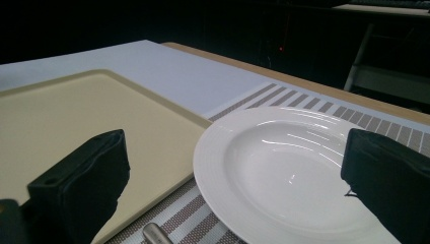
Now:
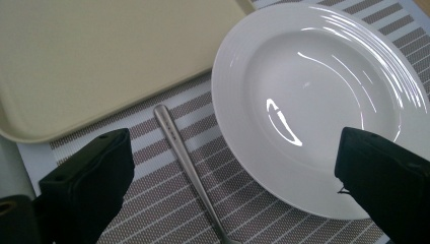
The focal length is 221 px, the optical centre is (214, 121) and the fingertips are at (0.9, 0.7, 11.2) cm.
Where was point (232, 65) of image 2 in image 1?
[210, 162]
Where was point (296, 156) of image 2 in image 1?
[300, 224]
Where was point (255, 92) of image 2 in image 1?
[239, 179]
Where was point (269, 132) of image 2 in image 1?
[266, 210]
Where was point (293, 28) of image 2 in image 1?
[251, 125]
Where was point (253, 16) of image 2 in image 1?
[213, 126]
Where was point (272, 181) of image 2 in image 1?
out of view
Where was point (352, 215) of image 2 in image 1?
out of view
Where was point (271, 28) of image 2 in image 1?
[232, 130]
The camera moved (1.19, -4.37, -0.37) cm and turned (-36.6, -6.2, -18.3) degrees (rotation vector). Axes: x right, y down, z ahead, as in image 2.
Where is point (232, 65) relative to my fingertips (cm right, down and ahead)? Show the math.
In image 1: (210, 162)
Lens distortion: small
Without the rotation = (210, 162) rotated by (36.6, 6.2, 18.3) degrees = (246, 16)
Parallax in y = 16 - 65 = -49 px
Pixels from centre = 16 - 121 = -105 px
Depth = (focal length * move down - pixels from centre * move ahead) / parallax = (221 * (-4.37) - (-105) * (-0.37)) / (-49) = (-965.77 - 38.85) / (-49) = -1004.62 / (-49) = 20.5 cm
Right of the camera = (x - centre x) * depth / focal length = (232 - 214) * 20.5 / 221 = 1.7 cm
Down from the camera = (y - centre y) * depth / focal length = (65 - 121) * 20.5 / 221 = -5.2 cm
Offset = (right, down, depth) - fingertips = (1.7, -5.2, 20.5) - (0.9, 0.7, 11.2) = (0.8, -5.9, 9.3) cm
Is that point where the fingertips would close? no
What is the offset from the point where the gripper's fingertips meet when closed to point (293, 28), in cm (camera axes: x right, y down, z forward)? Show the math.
In image 1: (251, 125)
Lens distortion: small
Without the rotation = (251, 125) rotated by (36.6, 6.2, 18.3) degrees = (310, -15)
Parallax in y = -15 - 28 = -43 px
Pixels from centre = -15 - 121 = -136 px
Depth = (focal length * move down - pixels from centre * move ahead) / parallax = (221 * (-4.37) - (-136) * (-0.37)) / (-43) = (-965.77 - 50.32) / (-43) = -1016.09 / (-43) = 23.6 cm
Right of the camera = (x - centre x) * depth / focal length = (293 - 214) * 23.6 / 221 = 8.4 cm
Down from the camera = (y - centre y) * depth / focal length = (28 - 121) * 23.6 / 221 = -9.9 cm
Offset = (right, down, depth) - fingertips = (8.4, -9.9, 23.6) - (0.9, 0.7, 11.2) = (7.5, -10.6, 12.4) cm
Is that point where the fingertips would close? no
